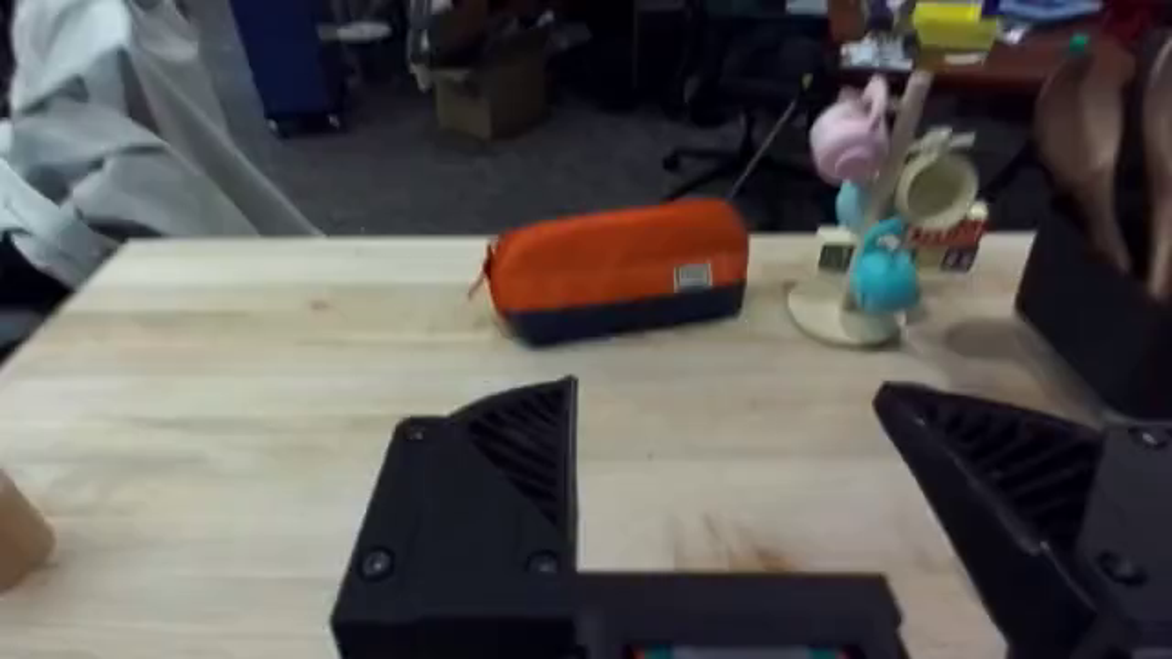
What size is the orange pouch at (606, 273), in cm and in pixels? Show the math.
Actual span ≈ 23.2 cm
Edges: (490, 291), (747, 252)
Span in the image = sqrt((747 - 490)^2 + (291 - 252)^2) = 260 px
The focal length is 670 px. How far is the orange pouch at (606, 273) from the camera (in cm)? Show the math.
Distance from the camera = focal length * actual span / span in the image = 670 * 23.2 / 260 = 59.8 cm
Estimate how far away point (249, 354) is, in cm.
58.3
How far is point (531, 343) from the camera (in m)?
0.582
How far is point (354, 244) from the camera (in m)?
0.727
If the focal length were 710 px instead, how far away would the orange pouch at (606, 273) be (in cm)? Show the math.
Distance from the camera = focal length * actual span / span in the image = 710 * 23.2 / 260 = 63.4 cm
